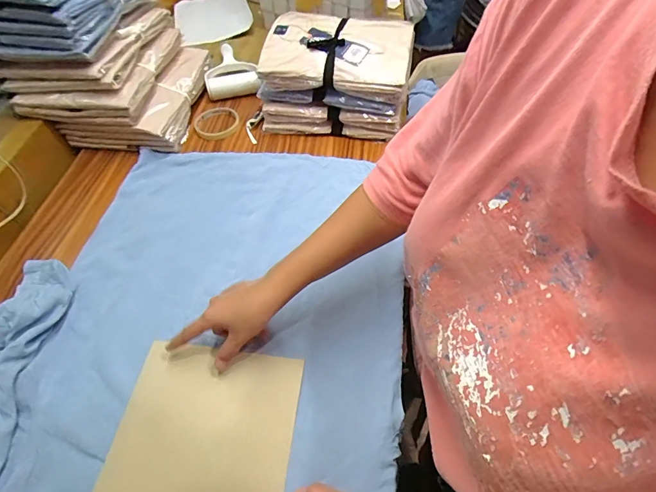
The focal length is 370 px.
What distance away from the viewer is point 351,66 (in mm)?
627

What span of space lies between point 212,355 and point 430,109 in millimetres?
386

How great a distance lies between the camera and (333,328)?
1.653 feet

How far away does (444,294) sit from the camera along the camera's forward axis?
0.270 metres

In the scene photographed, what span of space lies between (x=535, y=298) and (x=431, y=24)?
1.397 meters

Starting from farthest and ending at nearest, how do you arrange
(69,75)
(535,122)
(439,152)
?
1. (69,75)
2. (439,152)
3. (535,122)

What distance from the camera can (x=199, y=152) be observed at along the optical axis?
0.694 m

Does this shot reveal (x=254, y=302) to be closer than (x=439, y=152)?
No

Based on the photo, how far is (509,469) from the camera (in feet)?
0.664

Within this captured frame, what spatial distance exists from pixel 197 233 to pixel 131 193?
0.151m

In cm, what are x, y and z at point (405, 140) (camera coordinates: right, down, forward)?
(8.4, -11.3, 39.9)

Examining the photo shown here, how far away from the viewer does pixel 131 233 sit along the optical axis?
1.926 feet

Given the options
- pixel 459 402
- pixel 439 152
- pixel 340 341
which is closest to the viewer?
pixel 459 402

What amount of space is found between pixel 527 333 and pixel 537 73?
141mm

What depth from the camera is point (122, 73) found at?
0.628 metres

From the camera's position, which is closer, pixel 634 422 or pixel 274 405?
pixel 634 422

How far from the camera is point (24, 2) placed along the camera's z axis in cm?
51.0

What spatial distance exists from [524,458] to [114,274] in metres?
0.557

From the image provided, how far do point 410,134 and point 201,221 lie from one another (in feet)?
1.220

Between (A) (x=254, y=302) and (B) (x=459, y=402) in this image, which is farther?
(A) (x=254, y=302)

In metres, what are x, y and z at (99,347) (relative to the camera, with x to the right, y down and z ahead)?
(-0.309, 0.137, 0.503)

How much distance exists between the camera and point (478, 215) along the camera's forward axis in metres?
0.236

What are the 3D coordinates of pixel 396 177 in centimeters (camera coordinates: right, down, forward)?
(7.4, -7.3, 39.9)
